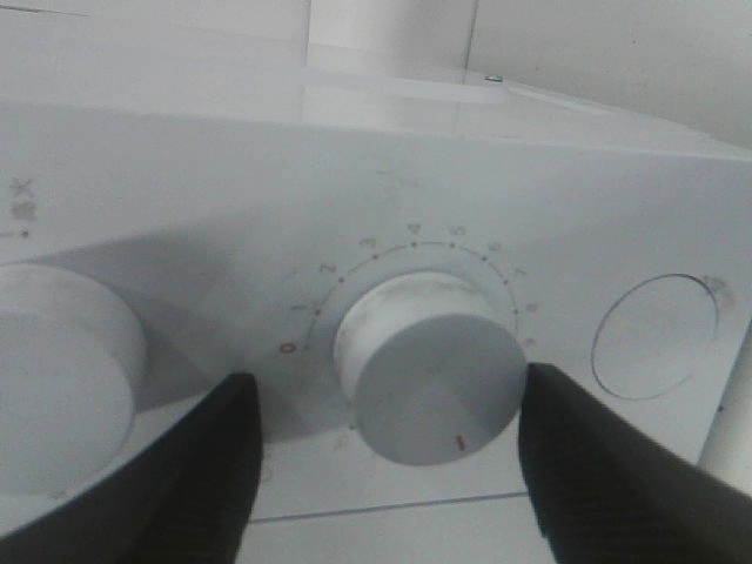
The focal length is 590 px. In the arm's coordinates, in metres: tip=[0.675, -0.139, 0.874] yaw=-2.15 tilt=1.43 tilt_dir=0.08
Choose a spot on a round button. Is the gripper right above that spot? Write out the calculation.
Round button: pixel (655, 335)
Where the gripper would land: (418, 416)
Error right in the image ~ 0.003 m
Error up in the image ~ 0.023 m
Image right, in the arm's axes = (cos(yaw), sin(yaw)) = (cos(-2.15), sin(-2.15)) = (-0.547, -0.837)
Image up, in the arm's axes = (-sin(yaw), cos(yaw)) = (0.837, -0.547)
Move = error right * image right + error up * image up = 0.003 * (-0.547, -0.837) + 0.023 * (0.837, -0.547) = (0.018, -0.015) m
Goal = tip + move = (0.675, -0.139) + (0.018, -0.015) = (0.693, -0.154) m
Length of the move = sqrt(0.018**2 + (-0.015)**2) = 0.023 m
Lined up (within 0.02 m)? 0.023 >= 0.02, so no
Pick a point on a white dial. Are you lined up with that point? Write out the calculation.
White dial: pixel (429, 381)
Where the gripper would land: (418, 416)
Error right in the image ~ 0.012 m
Error up in the image ~ 0.004 m
Image right, in the arm's axes = (cos(yaw), sin(yaw)) = (cos(-2.15), sin(-2.15)) = (-0.547, -0.837)
Image up, in the arm's axes = (-sin(yaw), cos(yaw)) = (0.837, -0.547)
Move = error right * image right + error up * image up = 0.012 * (-0.547, -0.837) + 0.004 * (0.837, -0.547) = (-0.003, -0.012) m
Goal = tip + move = (0.675, -0.139) + (-0.003, -0.012) = (0.672, -0.151) m
Length of the move = sqrt((-0.003)**2 + (-0.012)**2) = 0.012 m
Lined up (within 0.02 m)? 0.012 < 0.02, so yes
